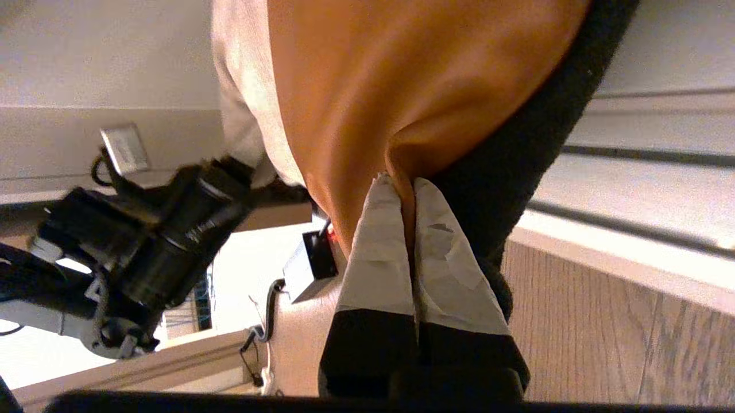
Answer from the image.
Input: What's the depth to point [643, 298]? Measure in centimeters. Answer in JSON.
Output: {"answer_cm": 26.0}
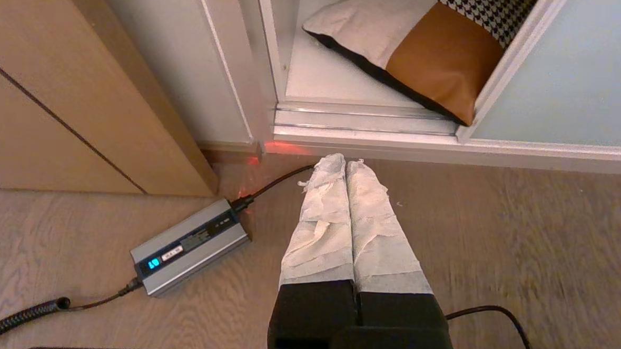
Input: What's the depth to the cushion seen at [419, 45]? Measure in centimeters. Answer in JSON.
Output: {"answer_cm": 67.5}
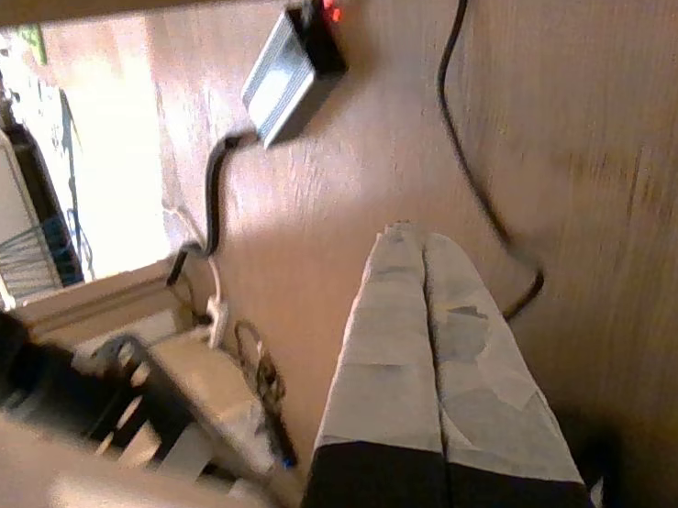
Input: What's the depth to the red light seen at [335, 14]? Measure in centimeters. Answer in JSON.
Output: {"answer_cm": 75.7}
